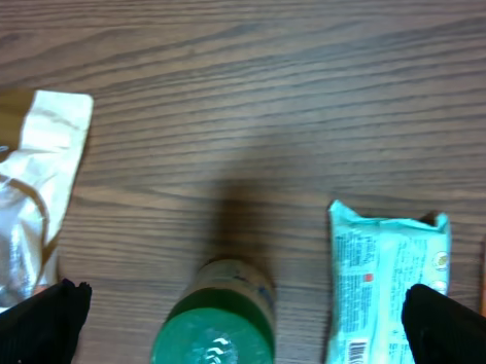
is the green-lidded jar left of the jaws
yes
So how far away from us is the green-lidded jar in this picture? Report lengths in mm.
~166 millimetres
My fingers vs the teal packet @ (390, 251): how far apart, left to right? Report lengths in mm.
right: 94 millimetres
